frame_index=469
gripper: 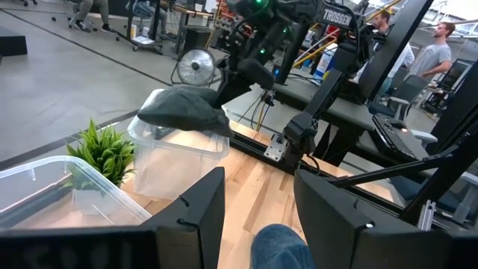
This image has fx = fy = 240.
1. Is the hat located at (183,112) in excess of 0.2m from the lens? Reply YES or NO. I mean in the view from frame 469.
YES
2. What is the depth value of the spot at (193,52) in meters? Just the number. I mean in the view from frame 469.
3.21
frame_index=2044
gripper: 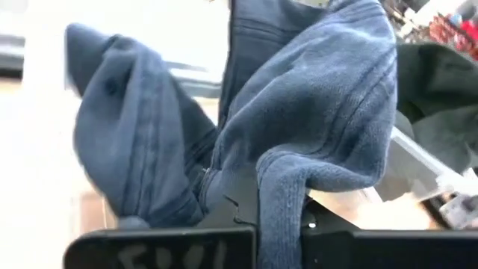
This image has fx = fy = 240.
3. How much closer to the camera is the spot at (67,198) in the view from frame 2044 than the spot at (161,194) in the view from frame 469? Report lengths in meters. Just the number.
0.29
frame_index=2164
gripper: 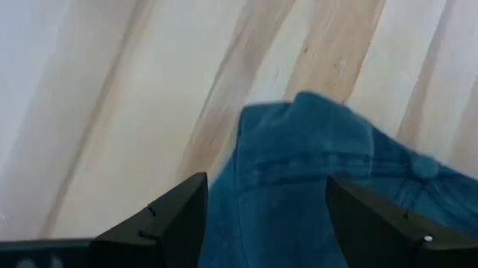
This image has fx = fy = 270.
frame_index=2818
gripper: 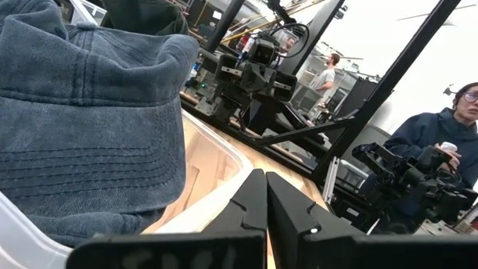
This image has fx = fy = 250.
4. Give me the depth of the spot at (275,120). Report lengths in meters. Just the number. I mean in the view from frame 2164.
0.16
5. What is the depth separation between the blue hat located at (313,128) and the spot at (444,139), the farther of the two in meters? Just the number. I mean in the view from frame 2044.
0.20
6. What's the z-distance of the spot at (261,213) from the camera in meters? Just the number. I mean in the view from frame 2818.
0.07
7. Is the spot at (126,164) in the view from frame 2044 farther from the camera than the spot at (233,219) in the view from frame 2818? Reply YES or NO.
YES
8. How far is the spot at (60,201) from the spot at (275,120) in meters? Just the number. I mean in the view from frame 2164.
0.13
